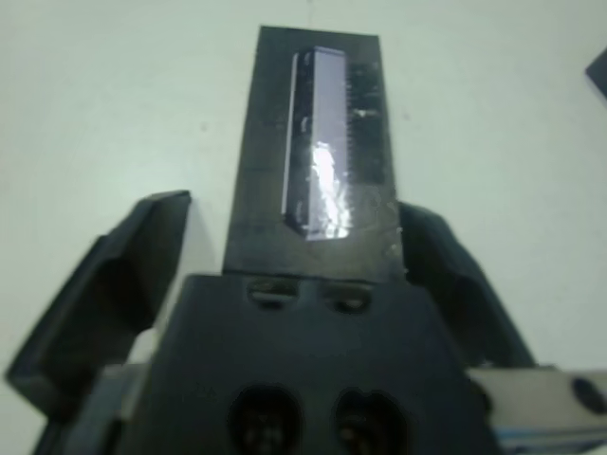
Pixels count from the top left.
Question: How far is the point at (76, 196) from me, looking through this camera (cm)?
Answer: ~11.3 centimetres

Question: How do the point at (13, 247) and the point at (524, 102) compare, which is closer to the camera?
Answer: the point at (13, 247)

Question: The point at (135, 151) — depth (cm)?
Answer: ~12.1 centimetres

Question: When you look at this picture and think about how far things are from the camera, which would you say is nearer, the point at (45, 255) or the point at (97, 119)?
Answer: the point at (45, 255)

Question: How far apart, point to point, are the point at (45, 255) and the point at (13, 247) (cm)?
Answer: ~1.5 centimetres

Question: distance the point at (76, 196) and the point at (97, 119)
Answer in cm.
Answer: ~3.8 centimetres

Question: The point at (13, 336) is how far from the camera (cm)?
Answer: ~9.4 centimetres

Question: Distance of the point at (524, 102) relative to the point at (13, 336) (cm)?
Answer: ~24.0 centimetres

